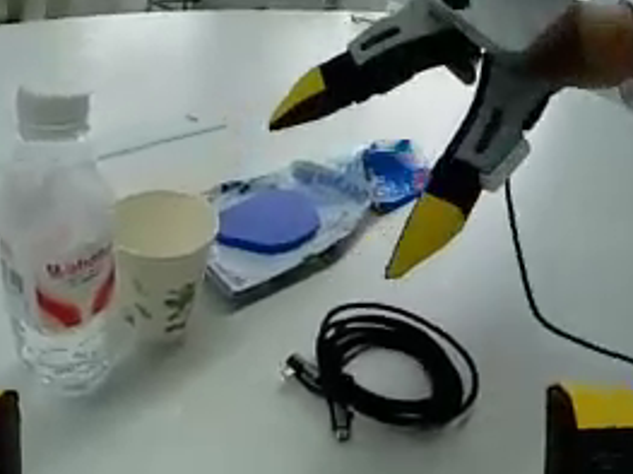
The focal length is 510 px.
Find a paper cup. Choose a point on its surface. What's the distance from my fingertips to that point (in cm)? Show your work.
Where the fingertips would meet: pixel (273, 368), depth ≈ 12.4 cm
Paper cup: pixel (160, 265), depth ≈ 26.6 cm
Ahead = object depth − fingertip depth = 26.6 − 12.4 = 14.2 cm
Right of the fingertips ≈ -6.4 cm
Down from the fingertips ≈ 0.0 cm
Total distance = √(ahead² + right² + down²) = √(14.2² + (-6.4)² + 0.0²) = 15.6 cm
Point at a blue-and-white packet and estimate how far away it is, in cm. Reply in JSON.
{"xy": [333, 196], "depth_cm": 50.0}
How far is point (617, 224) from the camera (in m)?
0.619
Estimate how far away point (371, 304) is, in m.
0.354
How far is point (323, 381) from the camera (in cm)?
29.2
